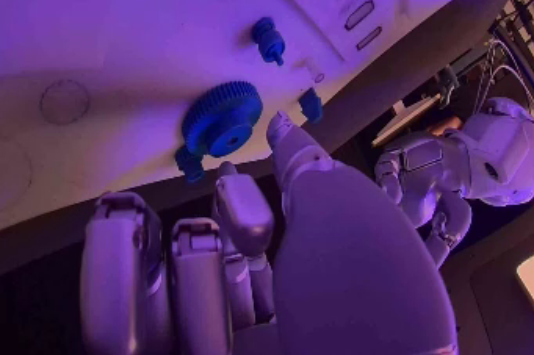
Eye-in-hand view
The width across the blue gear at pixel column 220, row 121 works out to 0.054 meters.
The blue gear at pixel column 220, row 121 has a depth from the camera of 0.129 meters.
